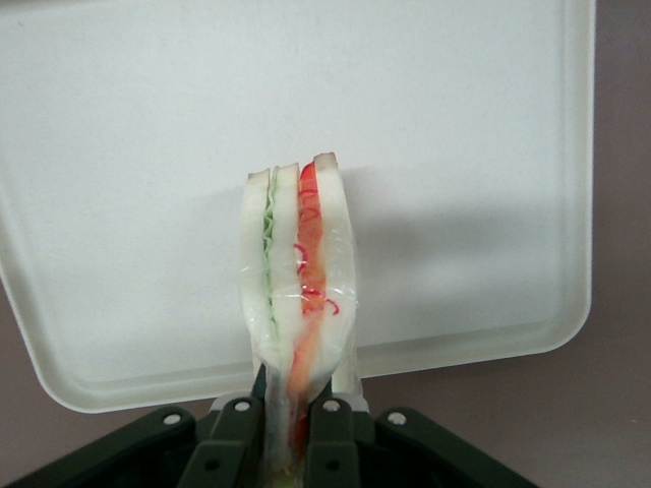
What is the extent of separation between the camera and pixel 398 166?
0.249m

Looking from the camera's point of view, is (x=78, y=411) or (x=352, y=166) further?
(x=78, y=411)

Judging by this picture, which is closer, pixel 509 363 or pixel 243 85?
pixel 243 85

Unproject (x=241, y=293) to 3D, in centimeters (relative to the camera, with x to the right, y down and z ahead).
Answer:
(-3.1, 1.6, 14.3)

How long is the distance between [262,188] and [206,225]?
0.335ft

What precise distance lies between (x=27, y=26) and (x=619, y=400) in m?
0.463

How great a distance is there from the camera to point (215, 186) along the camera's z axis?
0.828ft

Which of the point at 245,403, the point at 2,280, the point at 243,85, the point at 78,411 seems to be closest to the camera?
the point at 245,403

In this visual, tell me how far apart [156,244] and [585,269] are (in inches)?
11.35

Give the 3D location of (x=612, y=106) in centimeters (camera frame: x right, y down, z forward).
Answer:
(17.6, -8.9, 24.2)

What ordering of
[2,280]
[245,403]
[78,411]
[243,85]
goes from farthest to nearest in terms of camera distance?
[78,411] > [2,280] > [243,85] > [245,403]

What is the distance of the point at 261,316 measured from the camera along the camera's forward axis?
13.8 centimetres

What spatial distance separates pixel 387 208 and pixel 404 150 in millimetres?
38

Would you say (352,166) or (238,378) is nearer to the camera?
(352,166)

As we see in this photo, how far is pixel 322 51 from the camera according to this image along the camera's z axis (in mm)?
234

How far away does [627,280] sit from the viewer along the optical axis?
0.268 meters

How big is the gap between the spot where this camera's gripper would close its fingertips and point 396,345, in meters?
0.129

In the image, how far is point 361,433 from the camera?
4.36 inches

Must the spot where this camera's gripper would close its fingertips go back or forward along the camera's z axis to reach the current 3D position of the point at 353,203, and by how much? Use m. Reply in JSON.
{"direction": "forward", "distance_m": 0.091}

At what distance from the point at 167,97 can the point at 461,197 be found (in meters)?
0.194

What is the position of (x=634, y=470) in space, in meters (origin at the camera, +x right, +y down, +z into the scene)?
(0.235, 0.170, 0.304)

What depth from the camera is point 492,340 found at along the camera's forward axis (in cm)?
27.8

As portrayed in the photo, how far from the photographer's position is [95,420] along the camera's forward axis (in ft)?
0.965

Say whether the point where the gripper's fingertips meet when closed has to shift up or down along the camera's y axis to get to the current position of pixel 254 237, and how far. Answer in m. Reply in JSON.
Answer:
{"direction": "up", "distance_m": 0.057}

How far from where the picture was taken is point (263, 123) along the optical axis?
0.798 ft

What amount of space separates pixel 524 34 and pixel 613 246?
150 millimetres

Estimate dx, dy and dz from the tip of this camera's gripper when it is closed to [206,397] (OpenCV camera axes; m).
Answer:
(-0.077, 0.056, 0.124)
